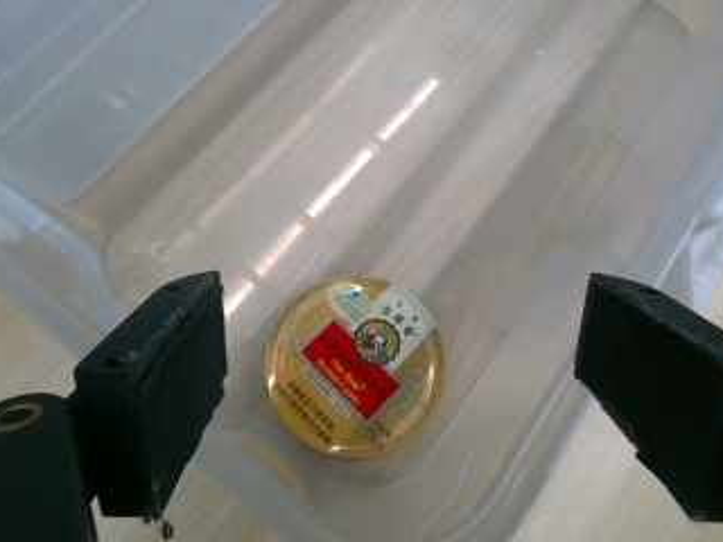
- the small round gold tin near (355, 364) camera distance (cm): 19
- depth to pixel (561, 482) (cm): 20
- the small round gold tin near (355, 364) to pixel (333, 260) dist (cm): 6
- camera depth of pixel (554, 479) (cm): 20
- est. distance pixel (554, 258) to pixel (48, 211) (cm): 24
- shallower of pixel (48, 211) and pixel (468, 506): pixel (468, 506)
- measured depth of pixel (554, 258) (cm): 23
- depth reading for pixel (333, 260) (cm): 23
